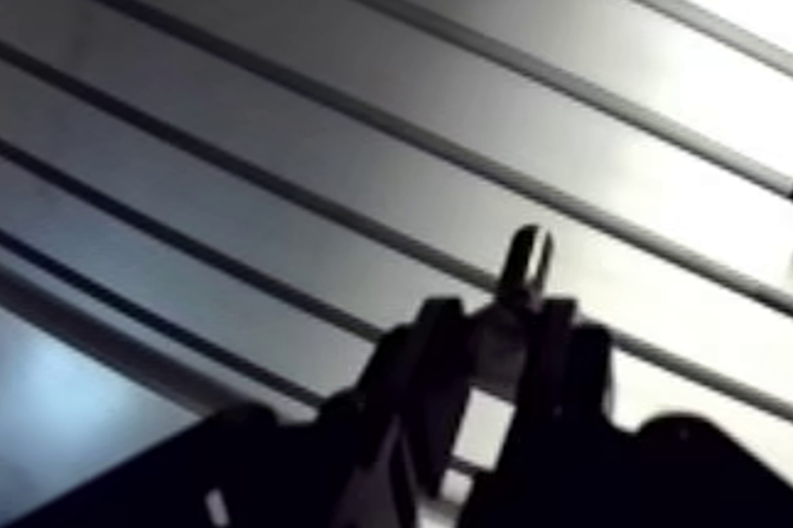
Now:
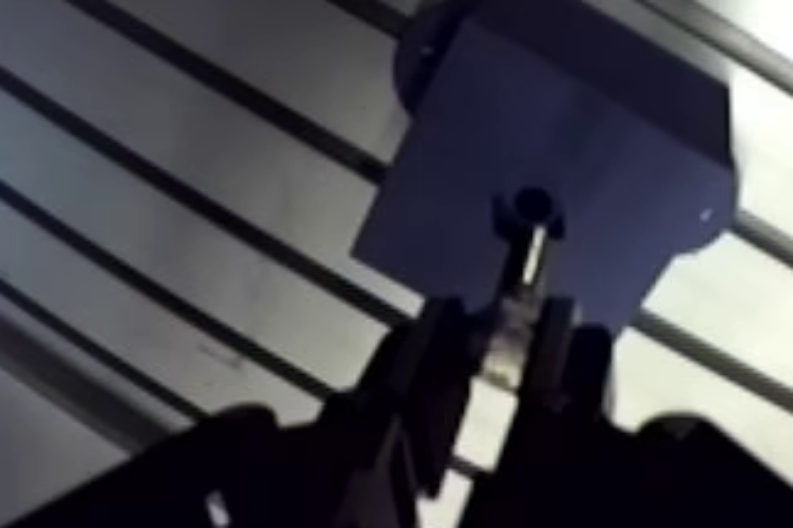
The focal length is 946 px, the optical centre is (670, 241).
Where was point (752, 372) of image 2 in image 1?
out of view
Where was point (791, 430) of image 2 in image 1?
out of view
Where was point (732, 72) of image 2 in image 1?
out of view
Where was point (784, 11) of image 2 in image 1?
out of view
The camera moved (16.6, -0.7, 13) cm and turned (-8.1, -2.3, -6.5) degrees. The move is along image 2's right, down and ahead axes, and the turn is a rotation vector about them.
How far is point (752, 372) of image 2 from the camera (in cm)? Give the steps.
Match in image 1: out of view, so can't triangulate
Estimated depth ~ 34.4 cm
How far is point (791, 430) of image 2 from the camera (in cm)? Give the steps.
Match in image 1: out of view, so can't triangulate
Estimated depth ~ 34.7 cm
